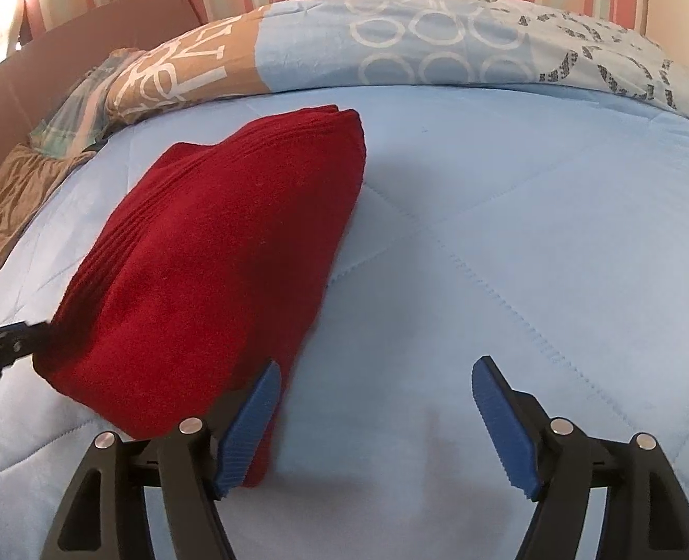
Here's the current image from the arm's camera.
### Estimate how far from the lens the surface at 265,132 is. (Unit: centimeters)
I'd estimate 21 centimeters.

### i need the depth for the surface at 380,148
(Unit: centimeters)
Approximately 33 centimeters.

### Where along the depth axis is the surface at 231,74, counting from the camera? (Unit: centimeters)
I'd estimate 52 centimeters.

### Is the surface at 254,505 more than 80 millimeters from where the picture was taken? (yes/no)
Yes.

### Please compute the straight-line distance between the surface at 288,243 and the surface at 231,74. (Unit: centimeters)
Estimated: 55 centimeters.

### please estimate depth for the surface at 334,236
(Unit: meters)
Roughly 0.21 meters.

